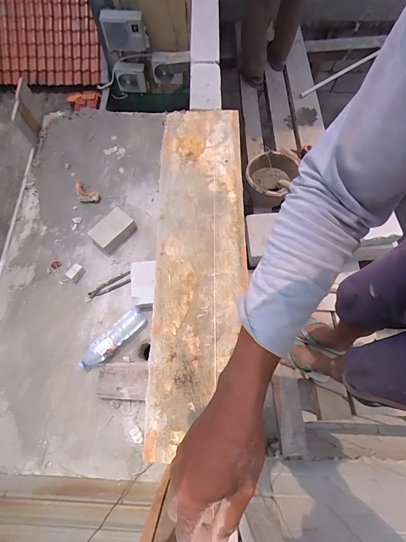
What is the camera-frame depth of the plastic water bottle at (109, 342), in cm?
125.8
